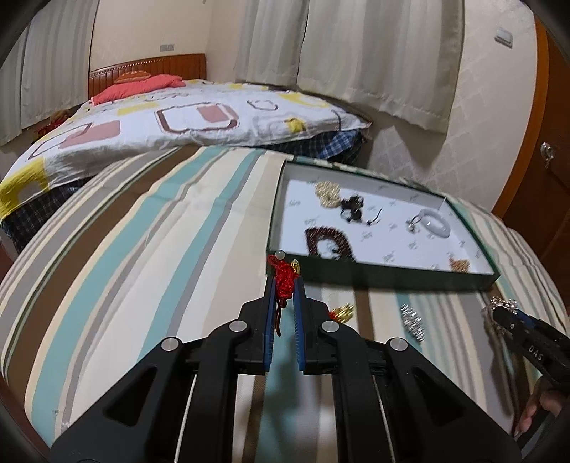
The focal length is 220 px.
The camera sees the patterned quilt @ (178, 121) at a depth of 21 inches.
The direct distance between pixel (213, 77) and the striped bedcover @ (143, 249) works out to 99 inches.
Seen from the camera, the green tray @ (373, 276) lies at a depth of 8 inches.
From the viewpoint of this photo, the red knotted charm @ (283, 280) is 5 inches away.
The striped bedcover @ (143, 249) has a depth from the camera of 8 inches.
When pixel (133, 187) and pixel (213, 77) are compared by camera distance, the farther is pixel (213, 77).
